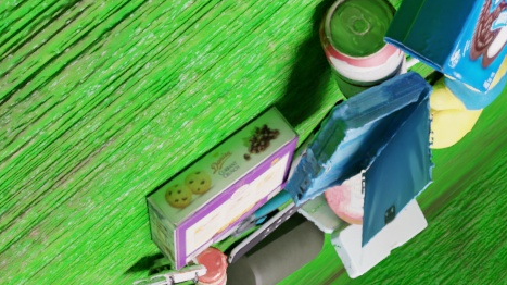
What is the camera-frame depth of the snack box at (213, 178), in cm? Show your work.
Edge pixels: (152, 240), (293, 130)
True size across the line of sight ≈ 17.0 cm
Size in pixels = √((293 - 152)² + (240 - 130)²) = 179 px
Focal length ≈ 1000 px
Depth = focal length × true size / size in pixels = 1000 × 17.0 / 179 = 95.0 cm
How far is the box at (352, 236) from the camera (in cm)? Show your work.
Edge pixels: (340, 259), (418, 202)
True size across the line of sight ≈ 13.7 cm
Size in pixels = √((418 - 340)² + (259 - 202)²) = 97 px
Depth = focal length × true size / size in pixels = 1000 × 13.7 / 97 = 141.2 cm
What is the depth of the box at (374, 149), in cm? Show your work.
Edge pixels: (417, 74), (362, 244)
True size across the line of sight ≈ 16.4 cm
Size in pixels = √((417 - 362)² + (244 - 74)²) = 179 px
Depth = focal length × true size / size in pixels = 1000 × 16.4 / 179 = 91.6 cm
